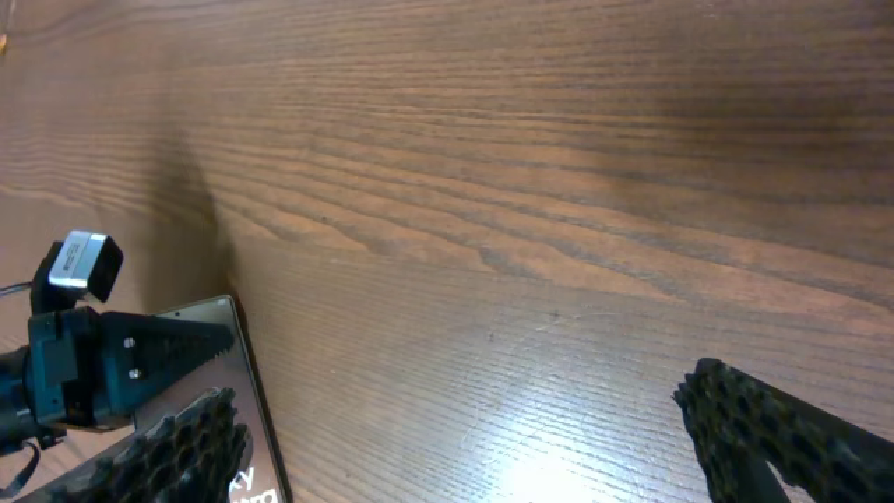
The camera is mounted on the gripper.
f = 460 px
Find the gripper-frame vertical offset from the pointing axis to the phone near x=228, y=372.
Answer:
In the gripper frame, the vertical correction needed to align with the phone near x=228, y=372 is 5.8 inches down.
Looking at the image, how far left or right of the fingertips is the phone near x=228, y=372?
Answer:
The side-to-side move that centers the gripper on the phone near x=228, y=372 is 6.2 inches to the left.
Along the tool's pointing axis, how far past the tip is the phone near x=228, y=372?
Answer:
Projected onto the approach axis, the distance from the fingertips to the phone near x=228, y=372 comes to 7.5 inches.
